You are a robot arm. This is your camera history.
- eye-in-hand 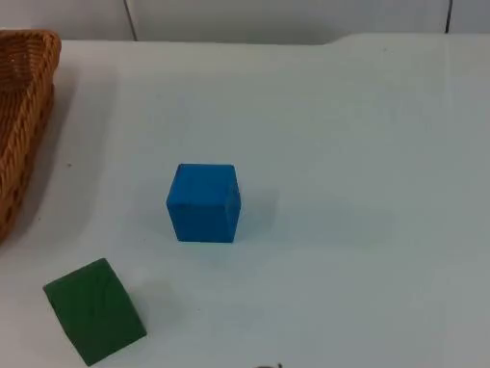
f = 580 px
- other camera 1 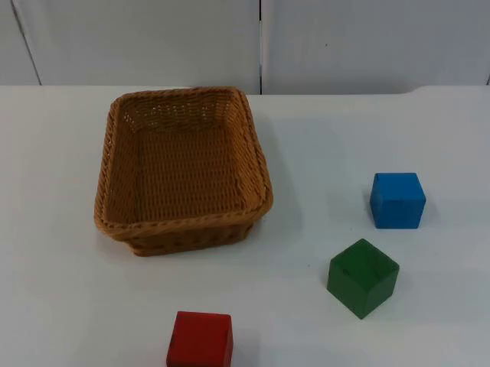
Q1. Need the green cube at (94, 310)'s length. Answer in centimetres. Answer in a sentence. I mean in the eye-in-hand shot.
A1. My estimate is 6.8 cm.

